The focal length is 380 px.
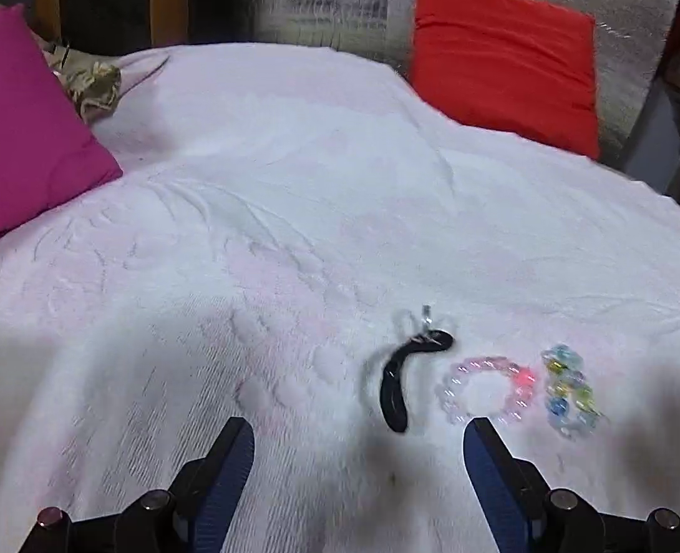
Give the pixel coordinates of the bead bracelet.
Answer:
(488, 389)

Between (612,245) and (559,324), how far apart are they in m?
0.163

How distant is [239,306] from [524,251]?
211 millimetres

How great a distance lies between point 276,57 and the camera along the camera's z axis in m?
0.470

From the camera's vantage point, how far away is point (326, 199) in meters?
0.309

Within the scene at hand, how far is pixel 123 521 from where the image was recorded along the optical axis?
0.196 ft

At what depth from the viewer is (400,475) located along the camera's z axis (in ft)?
0.495

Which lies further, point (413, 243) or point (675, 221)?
point (675, 221)

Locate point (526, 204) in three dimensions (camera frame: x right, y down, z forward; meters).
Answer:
(0.176, -0.073, 0.334)

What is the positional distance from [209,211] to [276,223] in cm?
5.3

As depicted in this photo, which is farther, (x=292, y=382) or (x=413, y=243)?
(x=413, y=243)

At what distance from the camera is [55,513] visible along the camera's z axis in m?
0.059

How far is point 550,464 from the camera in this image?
0.151 metres

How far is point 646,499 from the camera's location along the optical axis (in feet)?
0.418

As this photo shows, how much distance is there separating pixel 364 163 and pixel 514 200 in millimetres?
150

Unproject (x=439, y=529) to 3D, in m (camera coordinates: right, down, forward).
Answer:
(0.041, 0.104, 0.131)

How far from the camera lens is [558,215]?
0.327 metres

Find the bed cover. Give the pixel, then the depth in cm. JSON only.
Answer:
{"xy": [293, 222], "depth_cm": 28.0}
